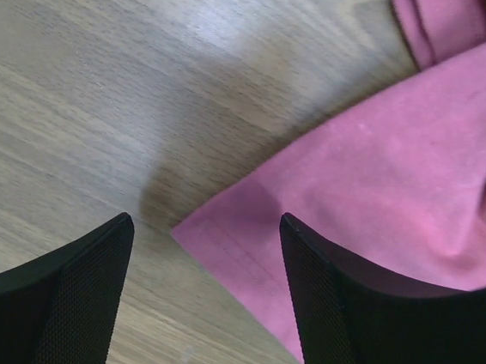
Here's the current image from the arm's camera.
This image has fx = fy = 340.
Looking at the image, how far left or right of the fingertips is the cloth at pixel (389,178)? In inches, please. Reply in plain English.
That's 3.2 inches right.
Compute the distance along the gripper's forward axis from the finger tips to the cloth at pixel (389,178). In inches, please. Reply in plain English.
About 0.5 inches, forward only.
